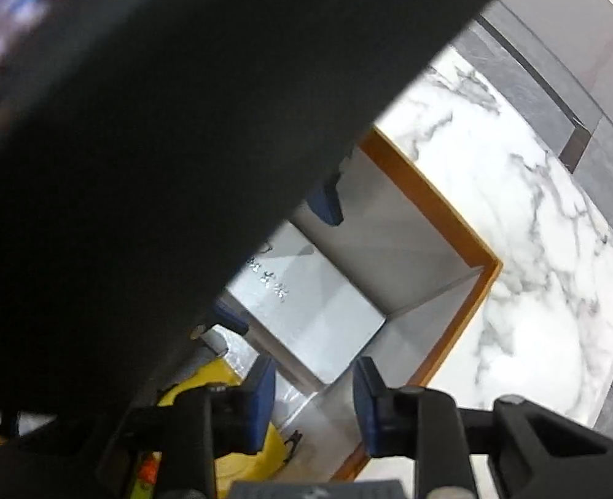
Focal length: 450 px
Looking at this photo, is the spot at (508, 149) or the spot at (554, 130) farther from where the picture was taken? Answer: The spot at (554, 130)
What distance is the spot at (495, 144) from the camera at (centimeters)? Answer: 40.3 centimeters
How far does the spot at (497, 423) lie from the point of view of this shot (centimeters)? Answer: 8.3 centimeters
How far away from the viewer does the spot at (443, 247) sit (centimeters)? Answer: 21.7 centimeters
the depth at the spot at (404, 179) (centimeters)? Answer: 20.6 centimeters
